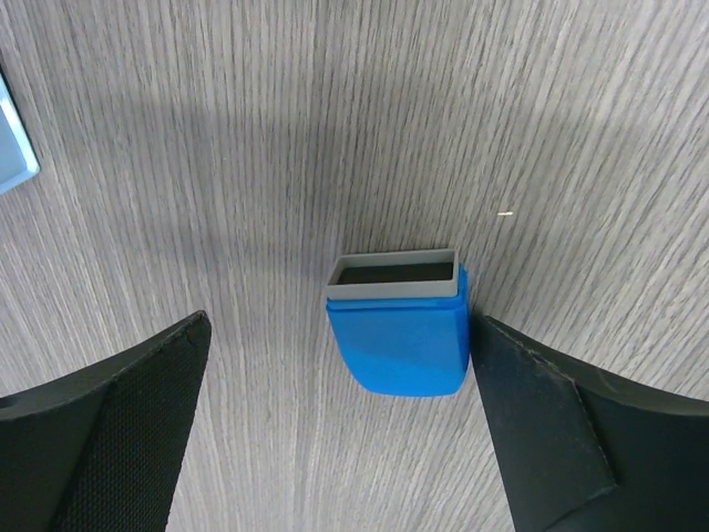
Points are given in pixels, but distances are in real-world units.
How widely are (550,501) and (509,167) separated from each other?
83 mm

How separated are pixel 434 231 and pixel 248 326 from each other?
3.46 inches

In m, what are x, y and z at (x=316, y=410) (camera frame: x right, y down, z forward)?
(-0.018, 0.065, 0.199)

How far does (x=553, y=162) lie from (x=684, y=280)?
0.055m

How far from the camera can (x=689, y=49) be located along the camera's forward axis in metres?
0.096

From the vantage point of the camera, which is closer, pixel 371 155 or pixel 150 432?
pixel 150 432

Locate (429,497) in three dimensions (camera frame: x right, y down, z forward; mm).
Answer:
(37, 116, 219)

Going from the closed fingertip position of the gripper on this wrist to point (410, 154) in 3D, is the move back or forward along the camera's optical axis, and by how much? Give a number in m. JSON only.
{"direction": "back", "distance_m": 0.026}

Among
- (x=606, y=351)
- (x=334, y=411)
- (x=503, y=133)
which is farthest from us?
(x=334, y=411)

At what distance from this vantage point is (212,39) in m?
0.118

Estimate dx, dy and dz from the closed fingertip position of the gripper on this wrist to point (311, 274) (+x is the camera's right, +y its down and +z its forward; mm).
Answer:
(-12, -16, 6)

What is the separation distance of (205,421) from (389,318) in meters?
0.146

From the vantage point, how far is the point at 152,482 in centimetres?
10.2

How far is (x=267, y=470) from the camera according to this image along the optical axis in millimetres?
239

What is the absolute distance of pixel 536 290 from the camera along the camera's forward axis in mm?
139

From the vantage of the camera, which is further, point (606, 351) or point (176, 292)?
point (176, 292)

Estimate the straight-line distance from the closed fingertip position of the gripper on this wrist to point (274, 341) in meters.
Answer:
0.045

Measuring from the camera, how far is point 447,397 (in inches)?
6.90

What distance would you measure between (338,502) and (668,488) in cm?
21.1

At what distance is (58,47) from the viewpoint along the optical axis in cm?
12.9

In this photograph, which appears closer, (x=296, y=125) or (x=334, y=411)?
(x=296, y=125)

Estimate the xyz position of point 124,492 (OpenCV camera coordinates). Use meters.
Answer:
(-0.048, 0.047, 0.089)

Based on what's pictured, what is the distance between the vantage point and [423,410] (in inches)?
7.19

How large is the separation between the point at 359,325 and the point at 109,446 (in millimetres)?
73

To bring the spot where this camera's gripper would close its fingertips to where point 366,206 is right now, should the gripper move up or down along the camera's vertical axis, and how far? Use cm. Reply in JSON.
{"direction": "up", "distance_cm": 3.7}

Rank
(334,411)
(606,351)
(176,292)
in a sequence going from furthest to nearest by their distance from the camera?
1. (334,411)
2. (176,292)
3. (606,351)

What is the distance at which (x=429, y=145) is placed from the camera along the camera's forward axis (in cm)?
12.1
